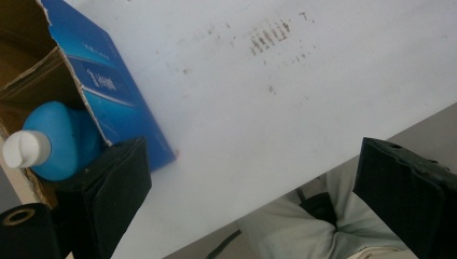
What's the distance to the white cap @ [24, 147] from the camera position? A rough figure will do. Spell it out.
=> twenty centimetres
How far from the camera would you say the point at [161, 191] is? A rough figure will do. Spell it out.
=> forty centimetres
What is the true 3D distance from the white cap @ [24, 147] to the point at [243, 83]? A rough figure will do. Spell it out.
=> twenty-nine centimetres
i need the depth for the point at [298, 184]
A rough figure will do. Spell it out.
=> thirty-eight centimetres
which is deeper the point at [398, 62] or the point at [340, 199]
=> the point at [340, 199]
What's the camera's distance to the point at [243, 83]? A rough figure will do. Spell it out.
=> thirty-eight centimetres
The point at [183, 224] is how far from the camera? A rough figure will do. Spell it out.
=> forty centimetres
